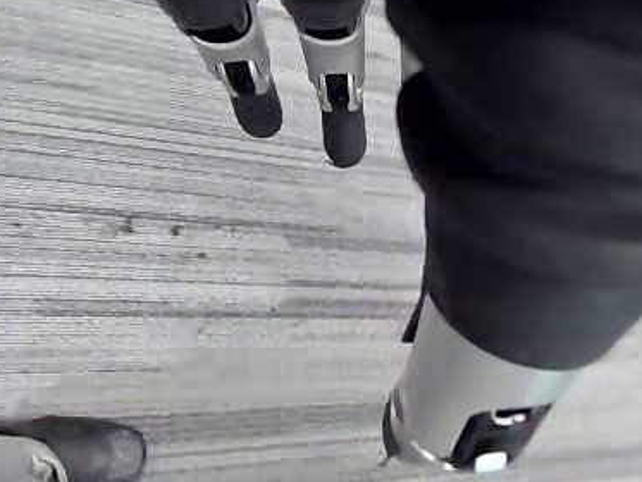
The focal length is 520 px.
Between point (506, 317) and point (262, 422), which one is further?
point (262, 422)

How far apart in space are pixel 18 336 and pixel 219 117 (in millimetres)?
276

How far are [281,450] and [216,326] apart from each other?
5.63 inches

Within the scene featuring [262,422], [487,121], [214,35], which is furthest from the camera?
[262,422]

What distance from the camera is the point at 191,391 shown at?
0.54m

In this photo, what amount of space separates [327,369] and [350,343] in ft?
0.12

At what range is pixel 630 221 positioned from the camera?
0.07m

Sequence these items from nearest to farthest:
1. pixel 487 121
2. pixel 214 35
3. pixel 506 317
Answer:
pixel 487 121, pixel 506 317, pixel 214 35

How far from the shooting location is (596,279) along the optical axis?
74 millimetres

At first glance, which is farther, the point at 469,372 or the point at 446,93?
the point at 469,372

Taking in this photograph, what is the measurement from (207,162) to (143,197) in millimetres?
70

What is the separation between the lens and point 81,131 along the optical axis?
0.55 metres

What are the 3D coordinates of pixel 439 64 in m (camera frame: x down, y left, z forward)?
(-0.023, -0.015, 0.065)

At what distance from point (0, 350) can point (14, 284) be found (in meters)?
0.06

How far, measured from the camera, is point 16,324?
20.60 inches

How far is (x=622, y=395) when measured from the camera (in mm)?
654

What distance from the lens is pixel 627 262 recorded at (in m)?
0.07

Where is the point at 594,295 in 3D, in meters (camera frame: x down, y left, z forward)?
(0.009, -0.043, 0.077)

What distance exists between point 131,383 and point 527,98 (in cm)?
53.8

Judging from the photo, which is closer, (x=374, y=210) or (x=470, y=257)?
(x=470, y=257)

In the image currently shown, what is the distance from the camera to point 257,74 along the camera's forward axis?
0.17 meters

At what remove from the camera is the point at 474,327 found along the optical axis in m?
0.09

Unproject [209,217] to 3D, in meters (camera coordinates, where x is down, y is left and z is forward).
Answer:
(-0.025, 0.113, 0.566)
